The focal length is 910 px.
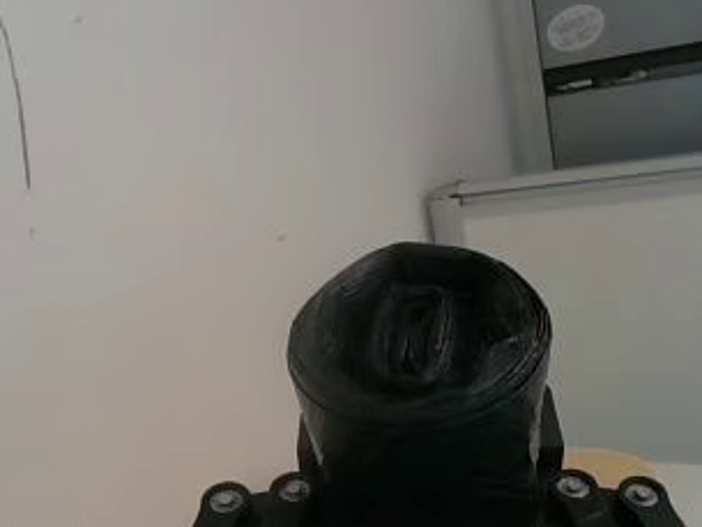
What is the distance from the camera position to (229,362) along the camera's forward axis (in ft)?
1.963

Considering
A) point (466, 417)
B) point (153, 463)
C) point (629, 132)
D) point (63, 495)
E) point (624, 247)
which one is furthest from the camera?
point (629, 132)

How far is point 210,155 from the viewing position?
58.1 cm

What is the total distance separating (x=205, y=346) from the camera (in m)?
0.578

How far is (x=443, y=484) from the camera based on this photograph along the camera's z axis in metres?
0.150

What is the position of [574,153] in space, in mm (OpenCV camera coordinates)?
(244, -120, 989)

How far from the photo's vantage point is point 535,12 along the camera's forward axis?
0.969 meters

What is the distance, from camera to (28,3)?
1.514 feet

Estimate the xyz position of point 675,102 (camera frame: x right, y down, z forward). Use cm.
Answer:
(33.3, -16.5, 92.8)

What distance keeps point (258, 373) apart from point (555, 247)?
1.031 feet

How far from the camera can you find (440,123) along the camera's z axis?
2.833 ft

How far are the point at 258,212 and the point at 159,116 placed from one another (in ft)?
0.356

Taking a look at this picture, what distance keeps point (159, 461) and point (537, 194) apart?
1.357 ft

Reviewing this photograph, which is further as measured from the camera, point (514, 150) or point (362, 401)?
point (514, 150)

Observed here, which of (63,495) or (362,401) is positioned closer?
(362,401)

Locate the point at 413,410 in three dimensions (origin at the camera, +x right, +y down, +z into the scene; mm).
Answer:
(10, 24, 146)

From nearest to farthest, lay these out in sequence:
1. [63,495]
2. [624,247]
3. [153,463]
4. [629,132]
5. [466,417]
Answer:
[466,417], [63,495], [153,463], [624,247], [629,132]

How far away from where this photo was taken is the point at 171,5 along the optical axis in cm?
54.9

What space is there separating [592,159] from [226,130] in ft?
1.697

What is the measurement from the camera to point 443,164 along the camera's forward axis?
87.0 centimetres

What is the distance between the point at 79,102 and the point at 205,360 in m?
0.177

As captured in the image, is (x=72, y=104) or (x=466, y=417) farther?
(x=72, y=104)

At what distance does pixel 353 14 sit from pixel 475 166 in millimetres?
260
